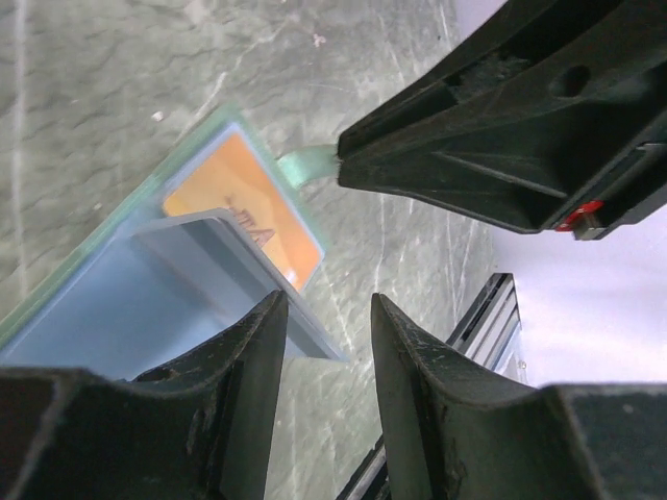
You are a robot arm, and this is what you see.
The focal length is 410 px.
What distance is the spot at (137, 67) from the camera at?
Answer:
In this image, the depth of the spot at (137, 67) is roughly 0.169 m.
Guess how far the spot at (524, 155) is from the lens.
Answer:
From the lens, the spot at (524, 155) is about 0.139 m away.
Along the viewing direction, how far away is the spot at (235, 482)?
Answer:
Judging by eye, the spot at (235, 482) is 0.082 m from the camera.
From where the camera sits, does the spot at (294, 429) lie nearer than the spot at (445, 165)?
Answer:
no
